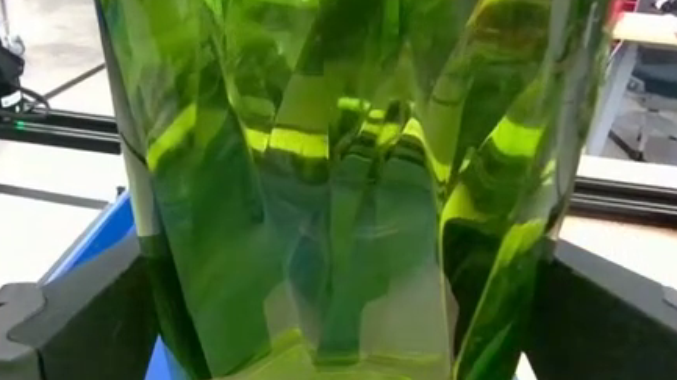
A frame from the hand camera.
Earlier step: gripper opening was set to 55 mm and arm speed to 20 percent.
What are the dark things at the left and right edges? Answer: Gripper fingers
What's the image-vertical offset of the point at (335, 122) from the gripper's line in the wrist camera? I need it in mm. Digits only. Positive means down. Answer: -36
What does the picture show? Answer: A shiny green object fills the middle of the view between dark gripper fingers, with a bright work area behind it.
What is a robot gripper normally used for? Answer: Grasping and holding objects
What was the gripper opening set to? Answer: The gripper opening was set to 55 mm.
